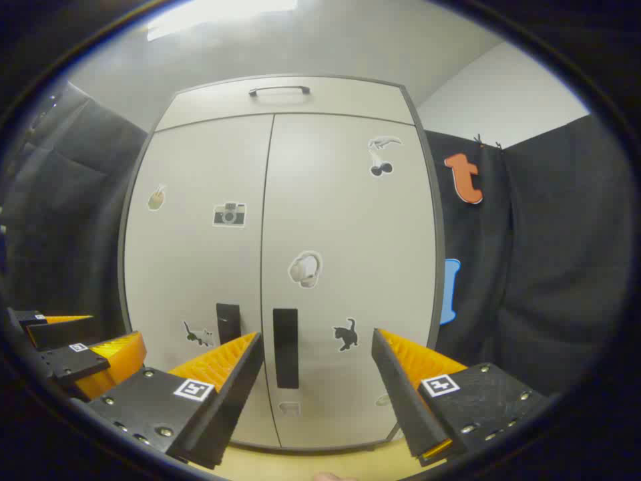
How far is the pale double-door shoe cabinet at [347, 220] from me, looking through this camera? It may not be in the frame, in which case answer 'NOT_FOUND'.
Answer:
27.5 cm
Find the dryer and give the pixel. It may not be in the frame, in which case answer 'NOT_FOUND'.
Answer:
NOT_FOUND
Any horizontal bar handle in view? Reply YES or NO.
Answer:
YES
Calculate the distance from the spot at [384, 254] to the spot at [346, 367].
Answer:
18.4 cm
